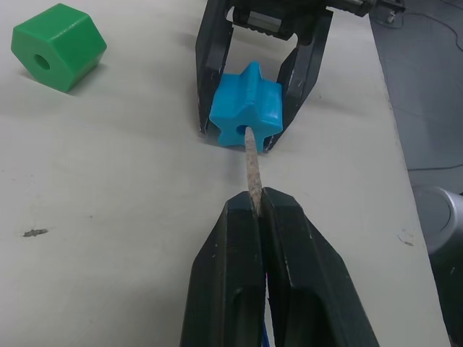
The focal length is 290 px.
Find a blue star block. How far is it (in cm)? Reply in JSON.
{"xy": [245, 107], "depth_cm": 12.0}
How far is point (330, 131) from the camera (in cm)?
17.3
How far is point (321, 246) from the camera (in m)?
0.067
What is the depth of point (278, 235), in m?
0.067
